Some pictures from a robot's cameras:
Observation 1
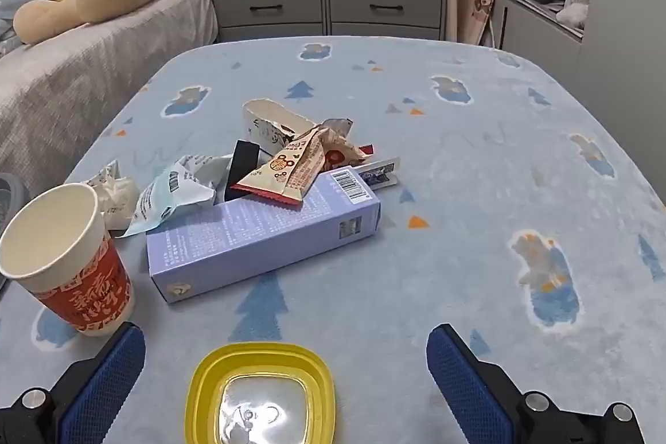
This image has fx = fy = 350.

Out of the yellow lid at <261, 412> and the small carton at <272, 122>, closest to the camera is the yellow lid.
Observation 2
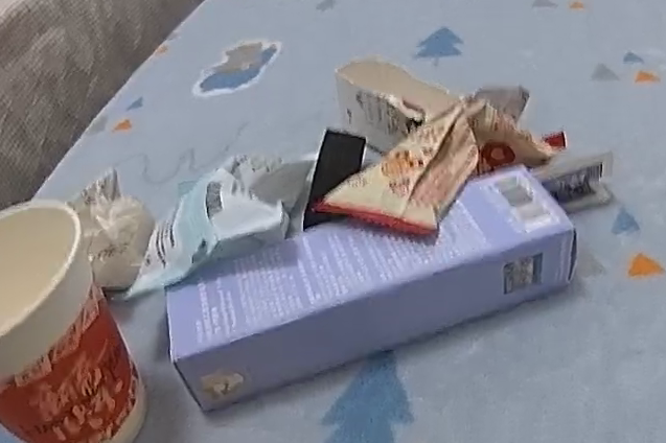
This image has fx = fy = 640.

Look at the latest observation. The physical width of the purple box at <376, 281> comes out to 5.0 centimeters.
